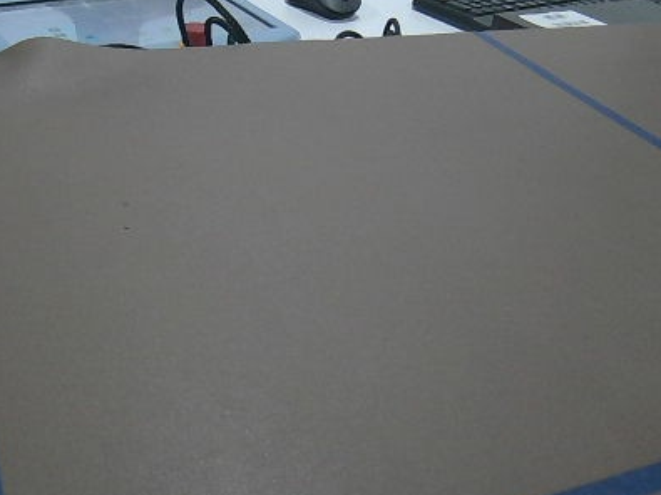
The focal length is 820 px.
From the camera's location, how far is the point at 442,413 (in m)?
0.281

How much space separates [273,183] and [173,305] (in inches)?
4.29

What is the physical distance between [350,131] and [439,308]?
6.57 inches

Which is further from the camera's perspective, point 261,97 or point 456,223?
point 261,97

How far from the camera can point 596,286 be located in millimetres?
355

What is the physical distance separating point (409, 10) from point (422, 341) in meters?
0.749

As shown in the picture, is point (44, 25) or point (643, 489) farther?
point (44, 25)

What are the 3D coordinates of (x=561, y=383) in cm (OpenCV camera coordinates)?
(8.5, 5.0, 30.0)

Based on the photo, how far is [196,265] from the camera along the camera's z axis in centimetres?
34.5

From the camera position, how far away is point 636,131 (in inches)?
19.72

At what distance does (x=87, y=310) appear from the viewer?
31.4 cm

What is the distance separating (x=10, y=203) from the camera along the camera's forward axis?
14.75 inches

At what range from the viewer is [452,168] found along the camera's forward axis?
440 millimetres

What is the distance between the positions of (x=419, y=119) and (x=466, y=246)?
0.139 meters

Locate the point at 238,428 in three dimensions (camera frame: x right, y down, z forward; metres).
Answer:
(-0.030, 0.060, 0.268)

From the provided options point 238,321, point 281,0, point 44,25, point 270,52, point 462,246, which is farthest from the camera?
point 281,0

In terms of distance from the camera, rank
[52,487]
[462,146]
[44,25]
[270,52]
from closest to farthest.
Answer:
[52,487] < [462,146] < [270,52] < [44,25]

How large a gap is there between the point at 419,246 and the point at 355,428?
4.73 inches

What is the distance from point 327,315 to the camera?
12.73 inches

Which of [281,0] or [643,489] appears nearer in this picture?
[643,489]

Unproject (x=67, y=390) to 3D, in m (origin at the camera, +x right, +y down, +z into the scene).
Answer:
(-0.090, 0.049, 0.277)

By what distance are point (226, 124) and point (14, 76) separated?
14.0 centimetres

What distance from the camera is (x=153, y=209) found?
380mm
